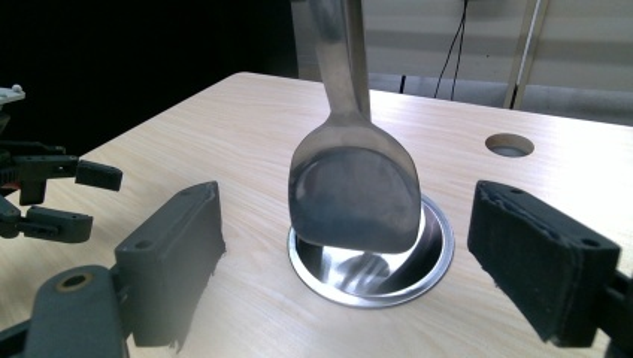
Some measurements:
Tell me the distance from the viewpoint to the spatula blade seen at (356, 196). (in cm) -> 18.8
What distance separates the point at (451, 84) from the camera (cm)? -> 151.3
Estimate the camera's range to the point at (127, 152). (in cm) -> 50.4
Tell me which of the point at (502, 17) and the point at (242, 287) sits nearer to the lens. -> point at (242, 287)
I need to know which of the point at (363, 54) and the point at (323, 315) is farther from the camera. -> point at (323, 315)
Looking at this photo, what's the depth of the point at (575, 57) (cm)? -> 118.8
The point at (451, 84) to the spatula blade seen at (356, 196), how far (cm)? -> 152.8
